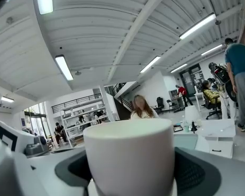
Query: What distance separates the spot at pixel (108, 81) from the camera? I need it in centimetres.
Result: From the lens, the spot at pixel (108, 81) is about 436.4 cm away.
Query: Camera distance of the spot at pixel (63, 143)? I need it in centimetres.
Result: The spot at pixel (63, 143) appears at a camera distance of 385.4 cm.
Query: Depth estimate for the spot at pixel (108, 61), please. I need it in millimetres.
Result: The z-distance from the camera to the spot at pixel (108, 61) is 2966 mm.
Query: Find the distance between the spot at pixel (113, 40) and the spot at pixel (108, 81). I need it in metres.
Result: The vector from the spot at pixel (113, 40) to the spot at pixel (108, 81) has a length of 2.480 m.
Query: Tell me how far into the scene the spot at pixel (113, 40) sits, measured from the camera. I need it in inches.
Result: From the lens, the spot at pixel (113, 40) is about 80.6 in away.
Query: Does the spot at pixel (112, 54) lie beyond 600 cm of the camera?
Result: no
